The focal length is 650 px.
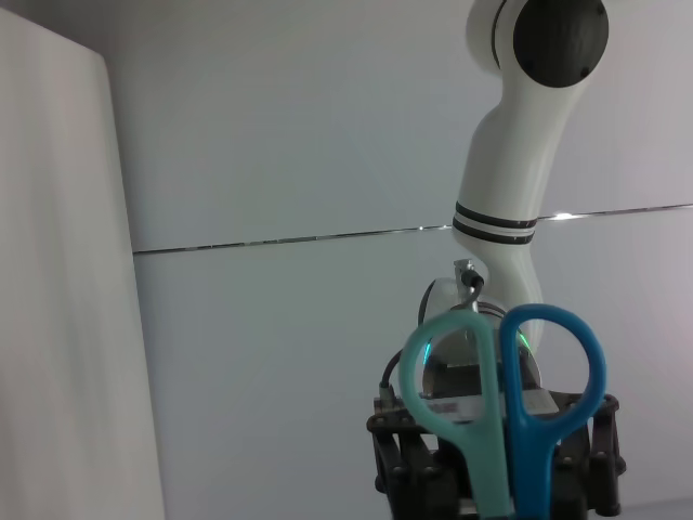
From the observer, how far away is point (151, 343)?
77.8 centimetres

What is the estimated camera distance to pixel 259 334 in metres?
0.79

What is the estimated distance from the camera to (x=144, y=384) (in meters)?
0.76

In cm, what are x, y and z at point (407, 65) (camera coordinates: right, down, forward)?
(6.1, -22.3, 75.0)

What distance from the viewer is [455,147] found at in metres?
0.78

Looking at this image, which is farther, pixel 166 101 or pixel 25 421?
pixel 166 101

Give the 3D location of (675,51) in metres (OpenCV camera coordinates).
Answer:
(0.378, -0.248, 0.780)

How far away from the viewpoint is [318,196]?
769 mm

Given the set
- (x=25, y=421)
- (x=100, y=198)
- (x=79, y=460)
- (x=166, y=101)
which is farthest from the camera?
(x=166, y=101)

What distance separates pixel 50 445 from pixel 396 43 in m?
0.54

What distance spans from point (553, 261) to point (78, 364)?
55.5 centimetres

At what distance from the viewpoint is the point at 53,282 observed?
1.556 ft

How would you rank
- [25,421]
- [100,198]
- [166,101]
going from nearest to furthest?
[25,421] → [100,198] → [166,101]

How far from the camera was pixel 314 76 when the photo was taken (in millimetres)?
741

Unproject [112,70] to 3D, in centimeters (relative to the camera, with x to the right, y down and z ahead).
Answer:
(-26.0, -20.5, 71.1)

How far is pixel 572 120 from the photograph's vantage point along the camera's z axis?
78.5 centimetres

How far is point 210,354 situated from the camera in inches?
31.03

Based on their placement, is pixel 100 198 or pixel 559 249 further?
pixel 559 249

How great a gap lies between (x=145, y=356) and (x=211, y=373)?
0.259 feet

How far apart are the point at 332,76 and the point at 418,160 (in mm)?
138

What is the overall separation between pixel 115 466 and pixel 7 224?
0.29m

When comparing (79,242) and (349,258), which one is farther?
(349,258)

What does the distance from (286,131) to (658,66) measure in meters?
0.45
